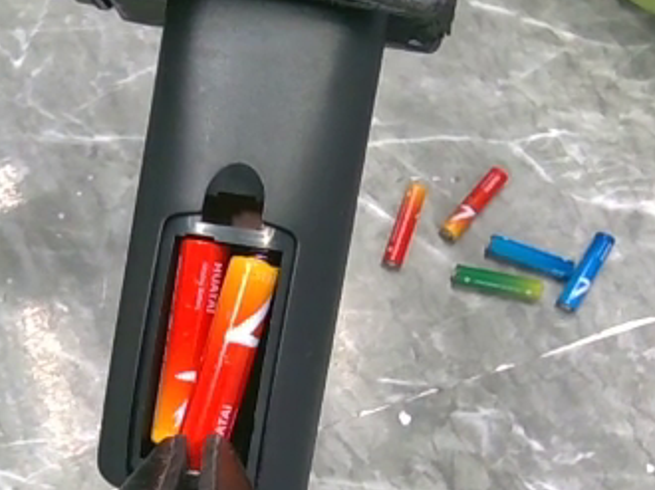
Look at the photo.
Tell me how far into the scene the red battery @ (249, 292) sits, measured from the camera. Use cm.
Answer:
15.3 centimetres.
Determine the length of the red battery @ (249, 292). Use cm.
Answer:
Maybe 4.3 centimetres.
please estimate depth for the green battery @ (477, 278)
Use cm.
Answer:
I'd say 39.3 centimetres.
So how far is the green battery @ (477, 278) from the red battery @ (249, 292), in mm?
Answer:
My estimate is 272 millimetres.
